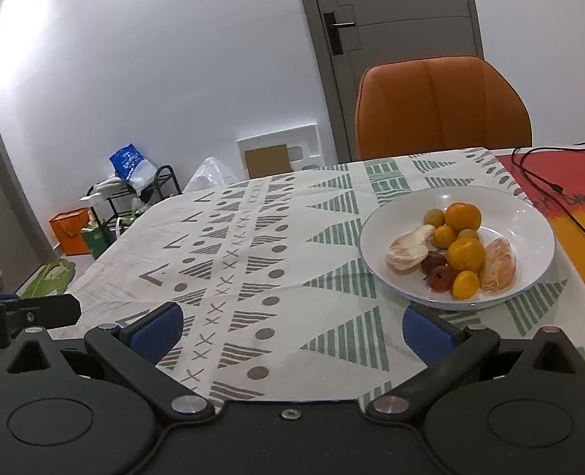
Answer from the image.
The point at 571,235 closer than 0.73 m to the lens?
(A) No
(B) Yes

B

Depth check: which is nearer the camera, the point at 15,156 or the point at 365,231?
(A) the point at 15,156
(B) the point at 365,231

B

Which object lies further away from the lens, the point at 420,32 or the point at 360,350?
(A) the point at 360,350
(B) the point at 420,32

B

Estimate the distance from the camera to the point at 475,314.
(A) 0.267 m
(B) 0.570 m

A

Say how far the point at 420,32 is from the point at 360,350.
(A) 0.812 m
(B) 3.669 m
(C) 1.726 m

C

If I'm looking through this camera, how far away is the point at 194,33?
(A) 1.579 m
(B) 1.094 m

A

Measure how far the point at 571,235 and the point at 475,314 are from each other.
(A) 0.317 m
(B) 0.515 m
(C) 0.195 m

C

